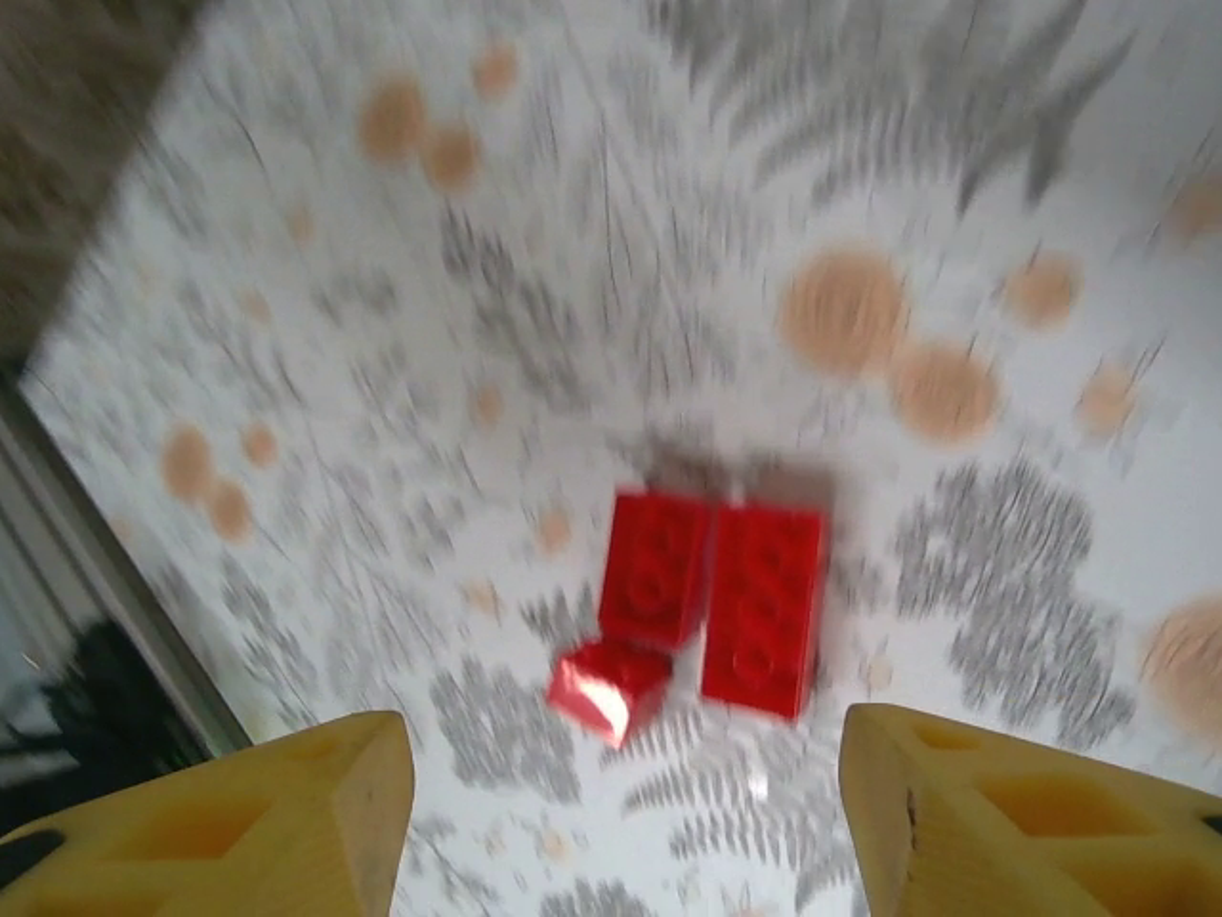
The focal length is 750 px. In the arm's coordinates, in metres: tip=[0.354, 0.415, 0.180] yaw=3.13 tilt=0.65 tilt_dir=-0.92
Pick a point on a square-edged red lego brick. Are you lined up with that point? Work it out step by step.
Square-edged red lego brick: pixel (770, 554)
Where the gripper would land if lowered vertically: (826, 595)
Offset right in the picture ≈ -0.015 m
Offset up in the picture ≈ 0.013 m
Picture right, in the arm's axes = (cos(yaw), sin(yaw)) = (cos(3.13), sin(3.13)) = (-1.000, 0.012)
Picture up, in the arm's axes = (-sin(yaw), cos(yaw)) = (-0.012, -1.000)
Move = offset right × picture right + offset up × picture up = -0.015 × (-1.000, 0.012) + 0.013 × (-0.012, -1.000) = (0.015, -0.013) m
Target = tip + move = (0.354, 0.415) + (0.015, -0.013) = (0.369, 0.402) m
Length of the move = √(0.015² + (-0.013)²) = 0.01985 m
Lined up (within 0.02 m)? 0.01985 < 0.02, so yes
